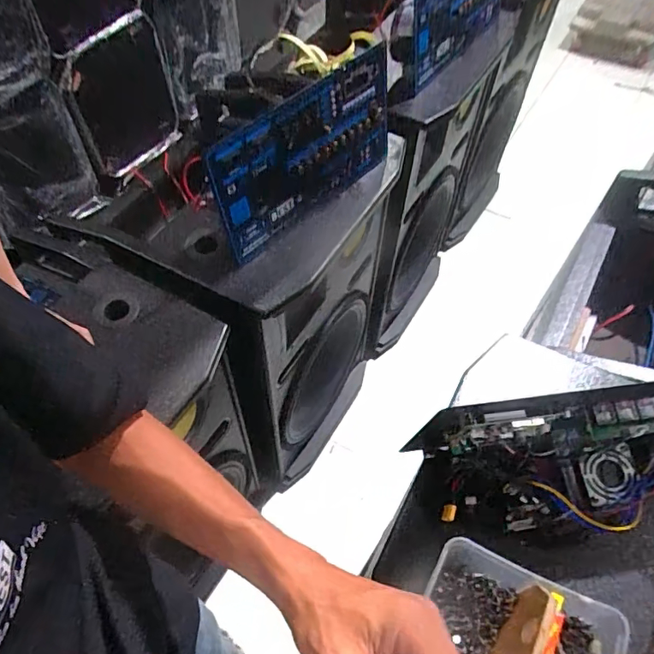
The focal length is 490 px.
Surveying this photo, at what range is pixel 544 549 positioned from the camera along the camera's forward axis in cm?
54.9

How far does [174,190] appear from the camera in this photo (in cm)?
105.2

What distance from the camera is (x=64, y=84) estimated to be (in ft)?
4.197

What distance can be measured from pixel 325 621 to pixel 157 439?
0.600ft

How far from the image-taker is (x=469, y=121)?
1.458m

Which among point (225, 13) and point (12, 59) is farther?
point (225, 13)

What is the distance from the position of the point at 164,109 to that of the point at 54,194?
0.499m

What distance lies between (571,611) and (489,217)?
1.730 meters

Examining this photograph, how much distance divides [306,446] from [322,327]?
42.0cm

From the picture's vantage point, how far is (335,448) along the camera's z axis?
1.440 meters

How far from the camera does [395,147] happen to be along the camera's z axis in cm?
96.2

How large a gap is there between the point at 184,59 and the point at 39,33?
446mm

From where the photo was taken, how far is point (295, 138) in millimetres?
765

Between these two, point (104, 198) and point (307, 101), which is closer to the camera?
point (307, 101)

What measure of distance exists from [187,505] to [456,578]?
318 mm

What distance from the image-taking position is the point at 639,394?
49.2cm

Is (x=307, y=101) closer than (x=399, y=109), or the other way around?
(x=307, y=101)

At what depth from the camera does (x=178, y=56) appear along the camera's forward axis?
1517mm

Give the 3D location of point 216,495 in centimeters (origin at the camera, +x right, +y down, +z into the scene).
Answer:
(-7.9, 12.0, 33.2)

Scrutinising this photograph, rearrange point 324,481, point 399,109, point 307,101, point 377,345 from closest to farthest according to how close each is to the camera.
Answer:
1. point 307,101
2. point 399,109
3. point 324,481
4. point 377,345

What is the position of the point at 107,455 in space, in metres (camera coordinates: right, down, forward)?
(-0.162, 0.095, 0.342)

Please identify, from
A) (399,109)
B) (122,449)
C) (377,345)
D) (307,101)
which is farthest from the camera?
(377,345)

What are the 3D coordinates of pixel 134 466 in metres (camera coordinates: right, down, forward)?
(-0.141, 0.102, 0.341)
